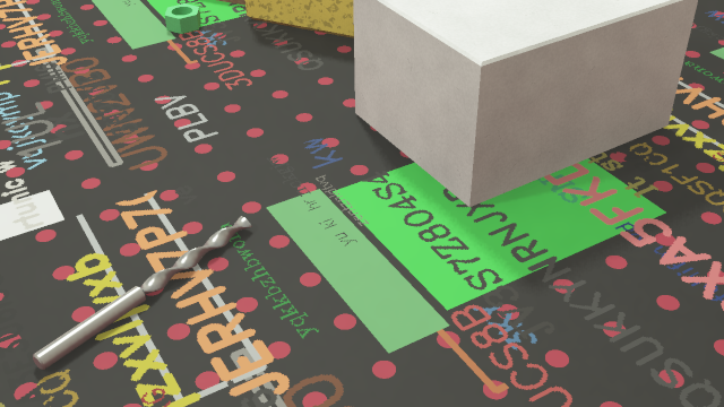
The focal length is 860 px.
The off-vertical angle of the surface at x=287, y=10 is 0°.
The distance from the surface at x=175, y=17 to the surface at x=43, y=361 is 17.9 cm.
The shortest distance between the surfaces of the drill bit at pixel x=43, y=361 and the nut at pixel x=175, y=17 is 12.9 cm.
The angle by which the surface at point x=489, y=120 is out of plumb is 0°.
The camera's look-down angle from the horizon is 37°.
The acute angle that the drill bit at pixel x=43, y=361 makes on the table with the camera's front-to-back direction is 40°.
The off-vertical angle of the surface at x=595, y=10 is 90°.
